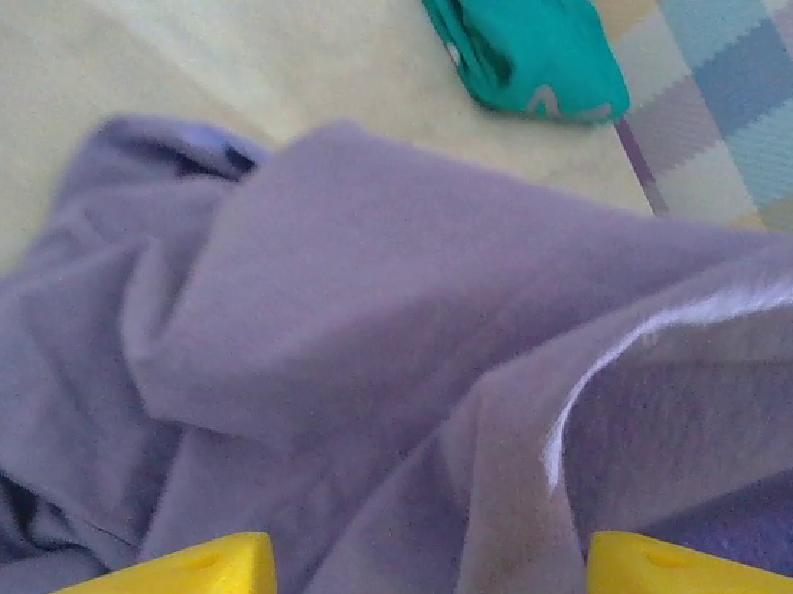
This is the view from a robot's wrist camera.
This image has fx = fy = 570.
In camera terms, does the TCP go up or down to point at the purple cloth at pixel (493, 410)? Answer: Shift up.
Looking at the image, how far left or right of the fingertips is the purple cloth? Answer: 0.9cm to the right, roughly.
